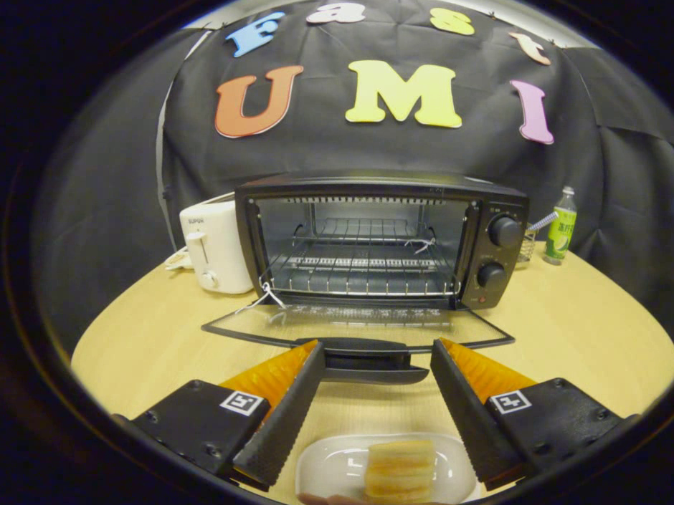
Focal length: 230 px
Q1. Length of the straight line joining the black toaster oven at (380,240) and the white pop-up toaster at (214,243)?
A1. about 28.9 centimeters

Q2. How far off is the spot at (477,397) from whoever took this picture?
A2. about 6.3 centimeters

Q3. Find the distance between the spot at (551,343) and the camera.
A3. about 18.0 centimeters

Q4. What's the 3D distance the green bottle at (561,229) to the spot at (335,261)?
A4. about 48.1 centimeters

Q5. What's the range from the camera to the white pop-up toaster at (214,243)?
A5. about 30.7 centimeters

